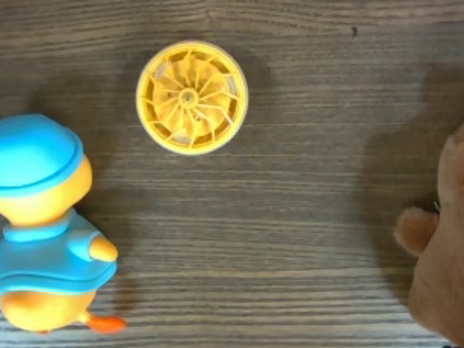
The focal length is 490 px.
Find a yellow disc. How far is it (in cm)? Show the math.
Location: (192, 88)
Endpoints: (191, 41), (191, 153)
Apparent span = 153 − 41 = 112 px
Actual span ≈ 5.1 cm
Distance = focal length × actual span ÷ apparent span = 490 × 5.1 ÷ 112 = 22.3 cm
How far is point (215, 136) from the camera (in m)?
0.23
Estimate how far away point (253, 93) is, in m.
0.24
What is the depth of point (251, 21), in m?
0.24
